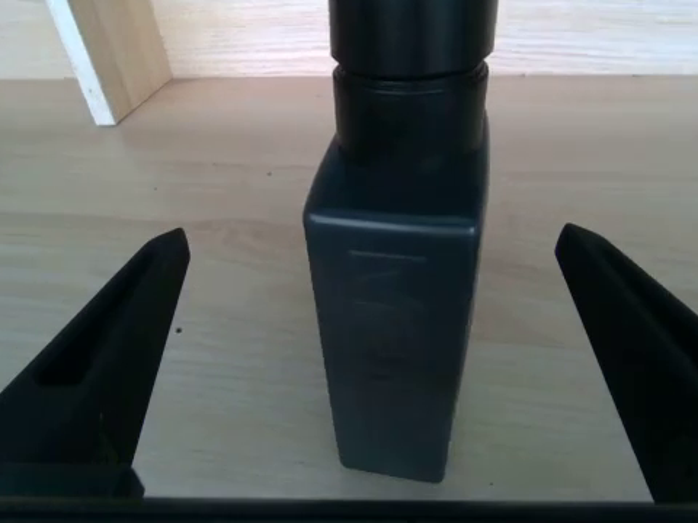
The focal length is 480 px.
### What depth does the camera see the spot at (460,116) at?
Close to 93 mm.

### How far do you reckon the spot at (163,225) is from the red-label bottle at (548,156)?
I can't tell, because I don't see any red-label bottle.

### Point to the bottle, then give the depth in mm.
(409,314), 101 mm

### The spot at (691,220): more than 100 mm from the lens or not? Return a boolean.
true

